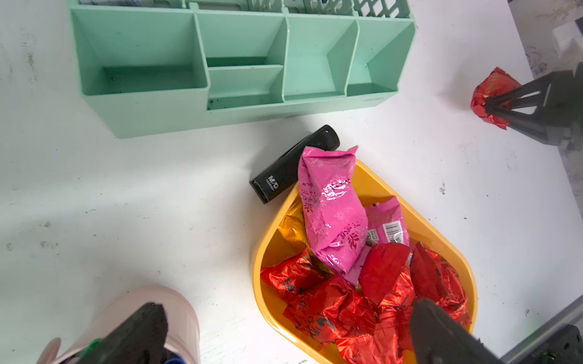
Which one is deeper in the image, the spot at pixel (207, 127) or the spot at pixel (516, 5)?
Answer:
the spot at pixel (516, 5)
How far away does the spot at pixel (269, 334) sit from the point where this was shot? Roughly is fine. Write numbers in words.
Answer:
twenty-eight centimetres
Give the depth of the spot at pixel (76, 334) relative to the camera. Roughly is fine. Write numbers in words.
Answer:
twenty-two centimetres
